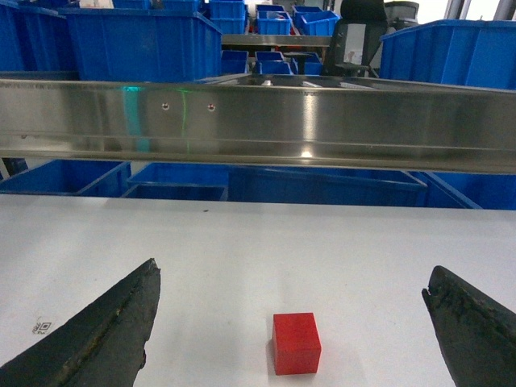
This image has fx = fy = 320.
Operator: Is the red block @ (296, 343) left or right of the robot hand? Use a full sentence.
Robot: In the photo, the red block @ (296, 343) is found to the right of the gripper.
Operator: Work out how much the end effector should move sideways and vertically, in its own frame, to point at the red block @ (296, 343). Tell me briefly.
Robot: Move 1.4 cm to the right and 15.1 cm down.
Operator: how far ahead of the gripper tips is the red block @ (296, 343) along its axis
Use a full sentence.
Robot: The fingertips would draw level with the red block @ (296, 343) after a forward move of 8.7 cm.
